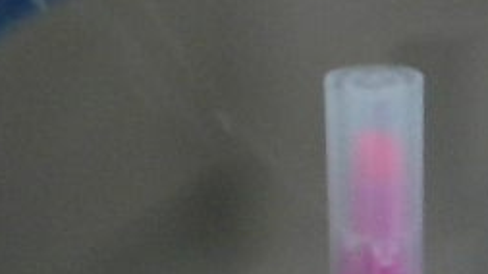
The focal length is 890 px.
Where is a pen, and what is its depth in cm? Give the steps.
Location: (373, 103)
Endpoints: (330, 272), (421, 272)
Size in the image = 421 - 330 = 91 px
Actual size ≈ 1.5 cm
Depth = focal length · actual size / size in the image = 890 · 1.5 / 91 = 14.7 cm
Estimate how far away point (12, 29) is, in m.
0.205
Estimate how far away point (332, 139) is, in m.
0.149
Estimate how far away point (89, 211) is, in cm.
21.5
